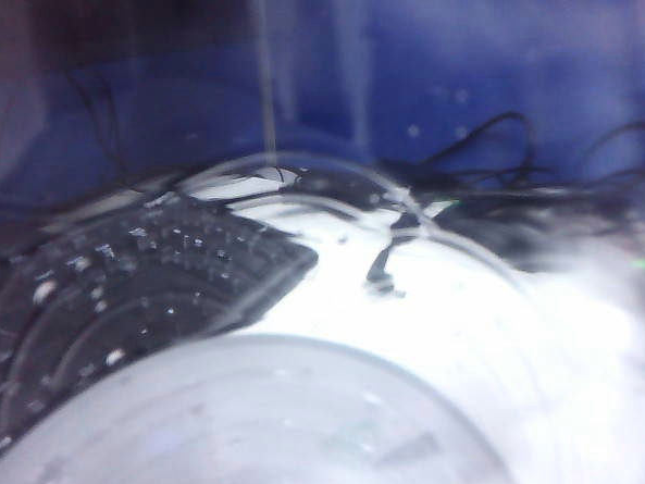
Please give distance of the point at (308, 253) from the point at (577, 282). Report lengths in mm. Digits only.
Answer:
172
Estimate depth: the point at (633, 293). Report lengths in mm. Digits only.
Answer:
296
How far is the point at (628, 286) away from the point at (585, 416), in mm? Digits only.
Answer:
122
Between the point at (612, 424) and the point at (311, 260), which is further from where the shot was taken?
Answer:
point at (311, 260)
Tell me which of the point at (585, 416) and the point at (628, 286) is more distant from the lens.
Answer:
point at (628, 286)
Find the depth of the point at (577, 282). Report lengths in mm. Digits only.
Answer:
307
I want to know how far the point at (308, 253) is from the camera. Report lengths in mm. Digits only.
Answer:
330
